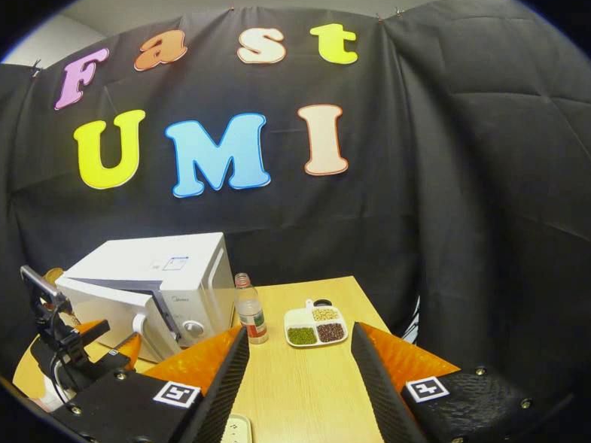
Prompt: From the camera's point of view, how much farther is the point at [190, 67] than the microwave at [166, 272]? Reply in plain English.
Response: By about 23 cm.

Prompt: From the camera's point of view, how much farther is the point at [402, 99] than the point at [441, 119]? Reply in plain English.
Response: By about 14 cm.

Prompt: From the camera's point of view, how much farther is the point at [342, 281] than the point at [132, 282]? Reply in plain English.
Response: By about 40 cm.

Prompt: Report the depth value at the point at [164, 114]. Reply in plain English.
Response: About 70 cm from the camera.

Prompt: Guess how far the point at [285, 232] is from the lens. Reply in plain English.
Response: I'd say 86 cm.

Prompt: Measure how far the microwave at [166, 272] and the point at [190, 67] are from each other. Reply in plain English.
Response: ~82 cm

